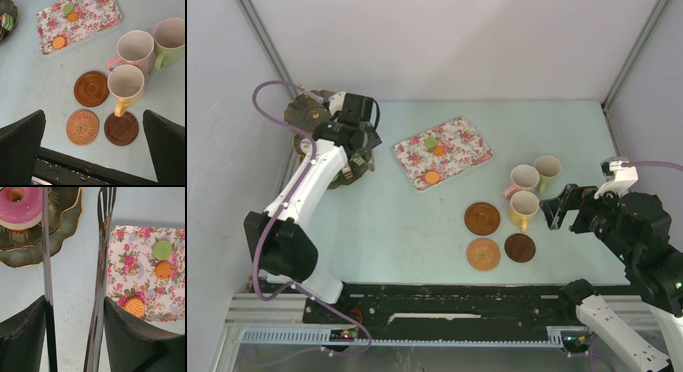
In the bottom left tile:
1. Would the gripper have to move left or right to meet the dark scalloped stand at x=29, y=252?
left
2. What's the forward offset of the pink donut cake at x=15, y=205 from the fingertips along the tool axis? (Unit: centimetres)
roughly 9.6 cm
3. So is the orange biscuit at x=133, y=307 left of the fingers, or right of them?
right
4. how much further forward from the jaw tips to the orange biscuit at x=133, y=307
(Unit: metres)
roughly 0.108 m
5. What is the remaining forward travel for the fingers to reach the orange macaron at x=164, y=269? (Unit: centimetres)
roughly 17.7 cm
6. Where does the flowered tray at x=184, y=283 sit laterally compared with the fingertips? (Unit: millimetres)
259 mm to the right
